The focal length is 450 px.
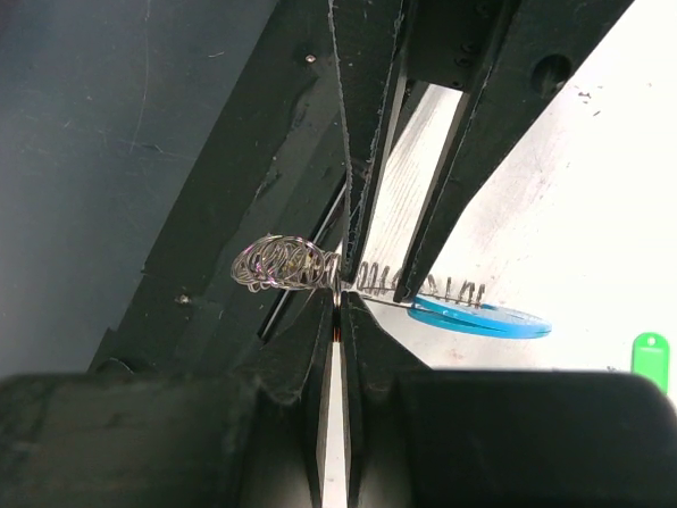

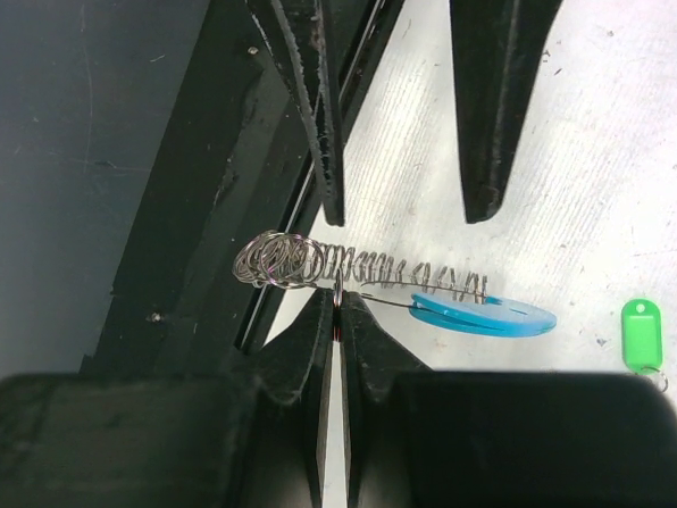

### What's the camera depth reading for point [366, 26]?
I'd say 0.340 meters.

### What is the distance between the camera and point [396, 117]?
It's roughly 0.334 meters from the lens.

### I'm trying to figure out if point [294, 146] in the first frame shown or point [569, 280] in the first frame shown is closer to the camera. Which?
Point [569, 280] in the first frame shown.

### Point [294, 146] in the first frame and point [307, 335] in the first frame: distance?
Just about 0.309 meters.

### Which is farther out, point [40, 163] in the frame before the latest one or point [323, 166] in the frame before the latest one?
Looks like point [40, 163] in the frame before the latest one.

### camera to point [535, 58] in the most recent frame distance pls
It's about 0.088 meters away.

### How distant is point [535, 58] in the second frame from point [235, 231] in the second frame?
0.314 meters or so.

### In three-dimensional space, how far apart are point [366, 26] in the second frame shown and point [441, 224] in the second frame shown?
0.164 meters

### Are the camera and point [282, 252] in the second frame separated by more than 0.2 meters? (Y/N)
N

